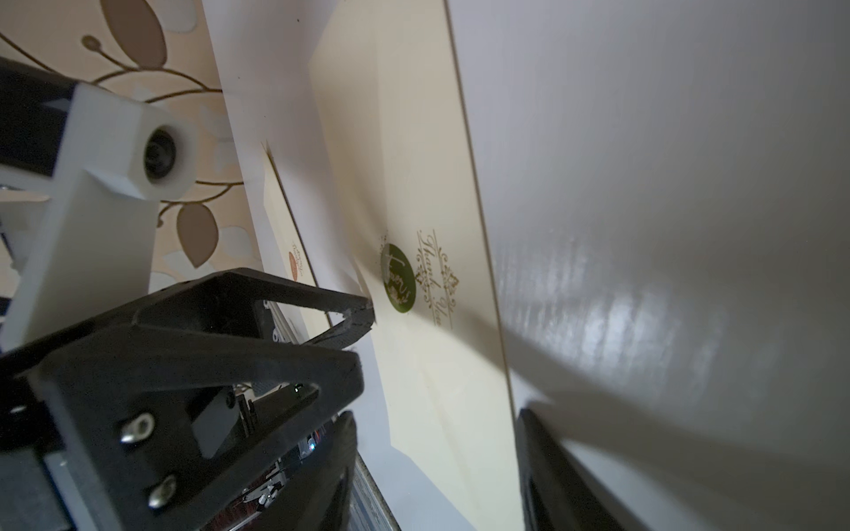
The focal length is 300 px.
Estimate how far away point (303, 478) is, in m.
0.07
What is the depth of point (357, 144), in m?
0.14
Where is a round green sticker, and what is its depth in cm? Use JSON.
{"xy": [396, 271], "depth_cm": 14.0}
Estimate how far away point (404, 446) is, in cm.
18.8
